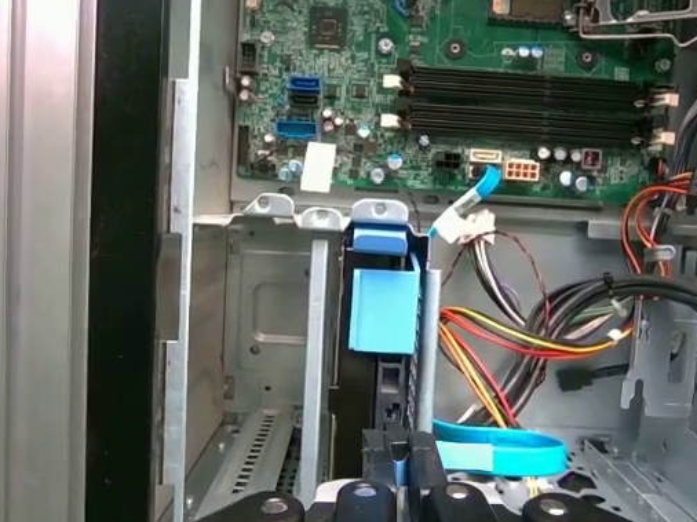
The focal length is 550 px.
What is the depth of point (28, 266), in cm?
32.9
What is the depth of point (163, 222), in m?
0.157
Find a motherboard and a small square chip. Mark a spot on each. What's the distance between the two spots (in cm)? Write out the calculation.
Motherboard: at (422, 40), depth ≈ 30.5 cm
Small square chip: at (327, 19), depth ≈ 30.4 cm
Gap across the image ≈ 5.4 cm
Depth gap = 30.5 - 30.4 = 0.1 cm
Distance = √(gap across the image² + depth gap²) = √(5.4² + 0.1²) = 5.4 cm
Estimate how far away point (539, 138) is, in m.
0.304
